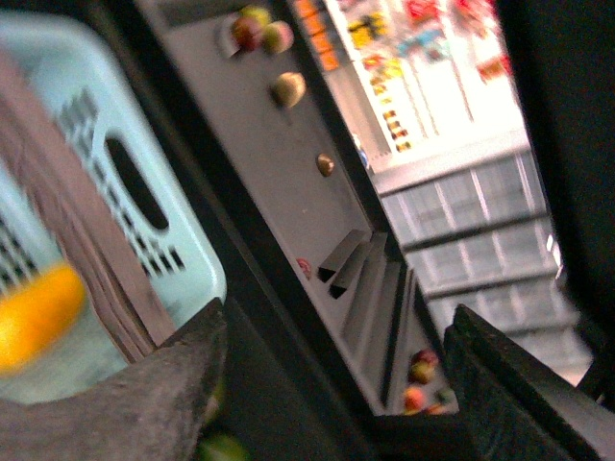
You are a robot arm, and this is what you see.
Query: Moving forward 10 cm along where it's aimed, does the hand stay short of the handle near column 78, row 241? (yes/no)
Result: no
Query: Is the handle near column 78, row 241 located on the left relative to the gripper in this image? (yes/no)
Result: yes
